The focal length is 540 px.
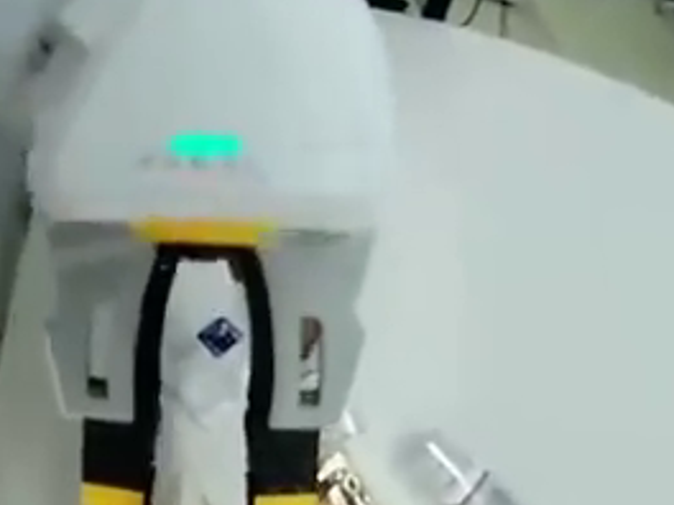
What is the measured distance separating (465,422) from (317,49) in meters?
0.288

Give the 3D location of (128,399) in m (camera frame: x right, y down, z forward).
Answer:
(-0.058, 0.041, 0.139)

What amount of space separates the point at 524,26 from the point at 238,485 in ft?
6.952

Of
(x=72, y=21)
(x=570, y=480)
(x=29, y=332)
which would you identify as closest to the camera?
(x=72, y=21)

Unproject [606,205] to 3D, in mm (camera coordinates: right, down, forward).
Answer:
(247, -57, 448)

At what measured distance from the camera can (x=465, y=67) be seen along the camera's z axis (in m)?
0.496

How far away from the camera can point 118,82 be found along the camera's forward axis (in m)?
0.072

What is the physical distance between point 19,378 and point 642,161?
590mm

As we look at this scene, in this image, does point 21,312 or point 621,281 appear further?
point 621,281

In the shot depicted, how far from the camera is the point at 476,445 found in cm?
31.5

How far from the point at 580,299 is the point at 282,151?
0.372 metres

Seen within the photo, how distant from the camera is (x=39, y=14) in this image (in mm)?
71

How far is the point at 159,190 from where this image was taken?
74 mm

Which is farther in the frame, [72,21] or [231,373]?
[231,373]

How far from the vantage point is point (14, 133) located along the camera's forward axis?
341 millimetres

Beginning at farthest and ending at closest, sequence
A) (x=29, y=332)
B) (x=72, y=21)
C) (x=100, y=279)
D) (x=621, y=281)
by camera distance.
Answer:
(x=621, y=281), (x=29, y=332), (x=100, y=279), (x=72, y=21)

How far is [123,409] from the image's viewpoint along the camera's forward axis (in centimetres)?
13.9

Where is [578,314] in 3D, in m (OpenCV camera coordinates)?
(0.186, 0.036, 0.382)

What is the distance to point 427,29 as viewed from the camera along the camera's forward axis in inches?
20.36

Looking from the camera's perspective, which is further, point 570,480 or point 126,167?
point 570,480

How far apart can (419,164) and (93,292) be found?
321 mm

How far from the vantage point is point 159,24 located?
7.3cm

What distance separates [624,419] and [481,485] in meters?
0.155
